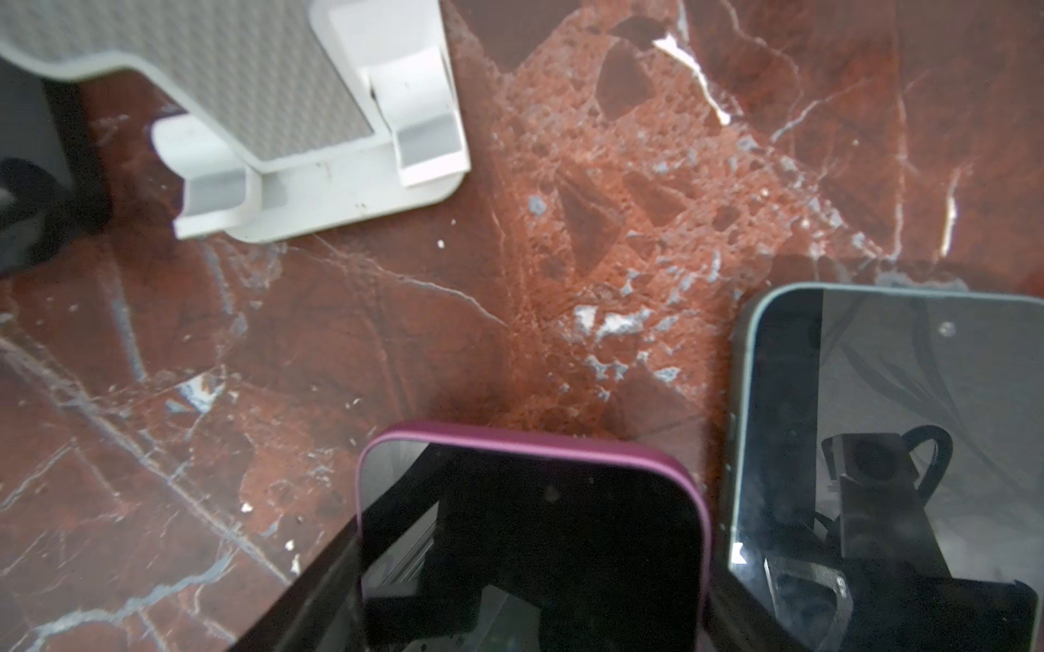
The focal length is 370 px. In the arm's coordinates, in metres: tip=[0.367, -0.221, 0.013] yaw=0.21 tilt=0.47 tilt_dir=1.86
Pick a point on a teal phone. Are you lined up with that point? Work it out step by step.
Teal phone: pixel (881, 430)
Spot straight below the gripper: (517, 526)
Offset right in the image ≈ 0.085 m
Offset up in the image ≈ 0.027 m
Image right, in the arm's axes = (cos(yaw), sin(yaw)) = (cos(0.21), sin(0.21)) = (0.978, 0.208)
Image up, in the arm's axes = (-sin(yaw), cos(yaw)) = (-0.208, 0.978)
Move = offset right · image right + offset up · image up = 0.085 · (0.978, 0.208) + 0.027 · (-0.208, 0.978) = (0.078, 0.044) m
Goal = tip + move = (0.367, -0.221) + (0.078, 0.044) = (0.445, -0.177) m
Length of the move = √(0.078² + 0.044²) = 0.090 m
Lined up (within 0.02 m)? 0.090 ≥ 0.02, so no
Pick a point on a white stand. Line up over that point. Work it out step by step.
White stand: pixel (316, 113)
Spot straight below the gripper: (517, 526)
Offset right in the image ≈ -0.040 m
Offset up in the image ≈ 0.091 m
Image right, in the arm's axes = (cos(yaw), sin(yaw)) = (cos(0.21), sin(0.21)) = (0.978, 0.208)
Image up, in the arm's axes = (-sin(yaw), cos(yaw)) = (-0.208, 0.978)
Move = offset right · image right + offset up · image up = -0.040 · (0.978, 0.208) + 0.091 · (-0.208, 0.978) = (-0.058, 0.081) m
Goal = tip + move = (0.367, -0.221) + (-0.058, 0.081) = (0.309, -0.140) m
Length of the move = √((-0.058)² + 0.081²) = 0.100 m
Lined up before the move (within 0.02 m)? 0.100 ≥ 0.02, so no
